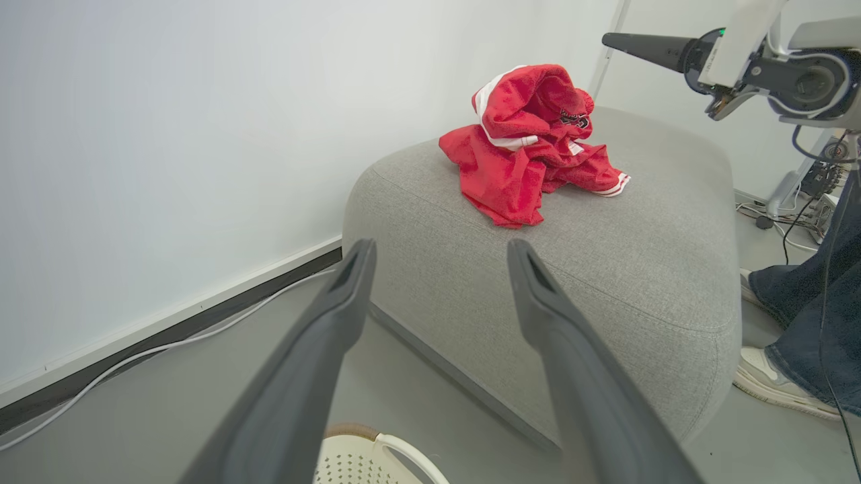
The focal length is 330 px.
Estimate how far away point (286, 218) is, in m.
0.59
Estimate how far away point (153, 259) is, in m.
0.44
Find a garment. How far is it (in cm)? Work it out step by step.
Location: (518, 153)
Opposite edges: (460, 181), (590, 119)
Size in the image = √((590 − 460)² + (181 − 119)²) = 144 px
Physical size ≈ 17.0 cm
Distance = focal length × physical size ÷ size in the image = 330 × 17.0 ÷ 144 = 39.0 cm
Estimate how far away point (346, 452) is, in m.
0.33
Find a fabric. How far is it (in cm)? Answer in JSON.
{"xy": [656, 296], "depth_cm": 31.0}
